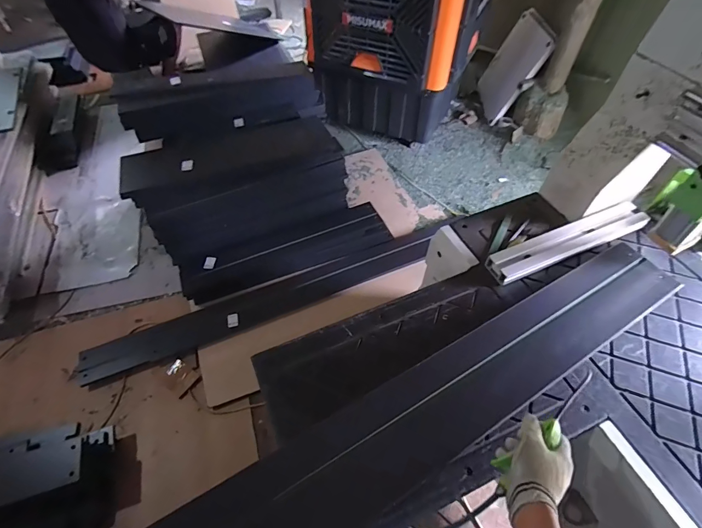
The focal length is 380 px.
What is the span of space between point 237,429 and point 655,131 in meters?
1.547

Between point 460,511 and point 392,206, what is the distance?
4.632 feet

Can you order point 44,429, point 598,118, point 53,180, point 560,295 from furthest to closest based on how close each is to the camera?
point 53,180, point 44,429, point 598,118, point 560,295

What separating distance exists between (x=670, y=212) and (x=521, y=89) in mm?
1681

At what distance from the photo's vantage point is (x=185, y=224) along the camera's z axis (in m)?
1.627

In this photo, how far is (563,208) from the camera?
1.024 meters

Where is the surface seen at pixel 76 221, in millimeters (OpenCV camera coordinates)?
(-1475, -229, 1997)

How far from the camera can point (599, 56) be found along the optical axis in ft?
6.819

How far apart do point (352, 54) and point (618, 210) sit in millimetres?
1598

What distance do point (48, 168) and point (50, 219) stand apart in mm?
500

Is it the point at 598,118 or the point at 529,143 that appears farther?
the point at 529,143

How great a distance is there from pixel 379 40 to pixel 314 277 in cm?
123.9

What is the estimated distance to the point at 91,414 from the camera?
1.420m

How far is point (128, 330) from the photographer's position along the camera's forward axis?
1.630 meters

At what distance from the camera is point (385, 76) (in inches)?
81.30

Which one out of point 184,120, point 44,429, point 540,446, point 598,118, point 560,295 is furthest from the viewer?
point 184,120

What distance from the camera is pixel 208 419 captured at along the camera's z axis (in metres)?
1.452

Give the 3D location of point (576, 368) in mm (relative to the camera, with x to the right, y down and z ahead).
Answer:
(439, 203, 748)

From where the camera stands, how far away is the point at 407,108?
84.27 inches

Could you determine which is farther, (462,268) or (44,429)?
(44,429)

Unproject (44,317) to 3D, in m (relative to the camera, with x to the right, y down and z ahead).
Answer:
(-1.350, 0.234, 1.625)

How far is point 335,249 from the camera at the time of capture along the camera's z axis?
1816mm

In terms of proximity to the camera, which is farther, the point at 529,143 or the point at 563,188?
the point at 529,143
